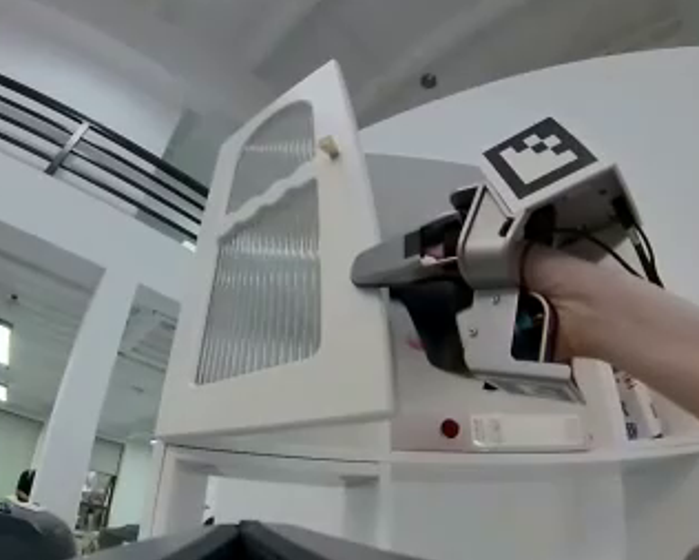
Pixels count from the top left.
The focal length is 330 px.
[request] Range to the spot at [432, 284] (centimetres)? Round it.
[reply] The spot at [432, 284] sits about 27 centimetres away.
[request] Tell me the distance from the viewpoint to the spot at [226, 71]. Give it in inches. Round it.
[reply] Roughly 163 inches from the viewpoint.
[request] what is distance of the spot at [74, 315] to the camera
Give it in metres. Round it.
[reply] The camera is 2.26 metres from the spot at [74, 315].
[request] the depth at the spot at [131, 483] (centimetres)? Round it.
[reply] Close to 504 centimetres.
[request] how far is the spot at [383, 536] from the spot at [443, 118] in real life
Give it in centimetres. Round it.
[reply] Roughly 208 centimetres in a straight line.
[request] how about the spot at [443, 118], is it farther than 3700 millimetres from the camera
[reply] No.
